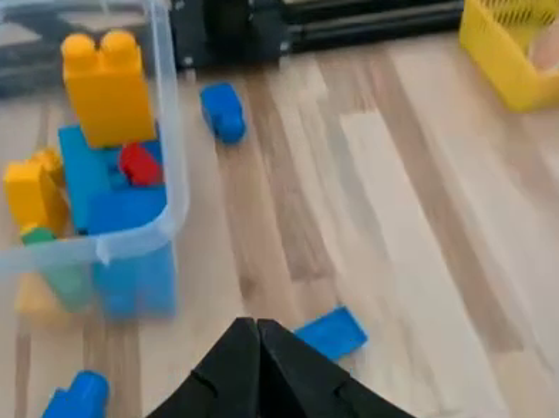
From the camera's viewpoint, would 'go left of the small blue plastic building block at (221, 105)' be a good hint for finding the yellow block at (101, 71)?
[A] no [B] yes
[B] yes
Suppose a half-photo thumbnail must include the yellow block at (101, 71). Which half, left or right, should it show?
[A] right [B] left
[B] left
